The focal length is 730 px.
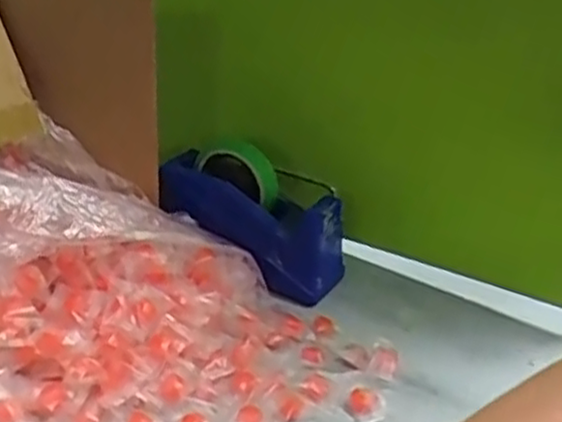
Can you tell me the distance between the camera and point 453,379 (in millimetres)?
675

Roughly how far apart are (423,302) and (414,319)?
0.155ft

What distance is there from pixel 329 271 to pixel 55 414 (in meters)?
0.316

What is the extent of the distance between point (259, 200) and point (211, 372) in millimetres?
209

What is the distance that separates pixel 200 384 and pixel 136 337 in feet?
0.218

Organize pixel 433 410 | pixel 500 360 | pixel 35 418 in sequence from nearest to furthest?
pixel 35 418, pixel 433 410, pixel 500 360

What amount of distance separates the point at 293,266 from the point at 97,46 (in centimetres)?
28.9

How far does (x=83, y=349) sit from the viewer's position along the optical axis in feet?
1.938

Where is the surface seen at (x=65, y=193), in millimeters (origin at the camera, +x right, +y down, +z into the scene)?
(-192, -16, 643)

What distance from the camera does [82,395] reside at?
0.582 metres

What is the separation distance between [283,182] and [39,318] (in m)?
0.346

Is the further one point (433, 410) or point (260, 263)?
point (260, 263)

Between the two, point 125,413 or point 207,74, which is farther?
point 207,74

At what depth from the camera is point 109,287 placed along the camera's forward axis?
2.103 feet

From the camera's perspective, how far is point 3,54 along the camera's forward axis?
638 mm

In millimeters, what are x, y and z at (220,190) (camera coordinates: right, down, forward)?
(-64, -22, 766)

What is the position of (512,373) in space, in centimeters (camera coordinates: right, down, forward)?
(21.4, 15.0, 68.5)

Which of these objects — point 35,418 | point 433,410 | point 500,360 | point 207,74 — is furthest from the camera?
point 207,74

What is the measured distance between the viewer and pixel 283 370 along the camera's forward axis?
2.075 ft

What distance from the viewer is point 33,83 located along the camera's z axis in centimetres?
68.9

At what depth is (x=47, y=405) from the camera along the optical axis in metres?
0.567

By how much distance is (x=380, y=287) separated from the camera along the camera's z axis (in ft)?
2.635
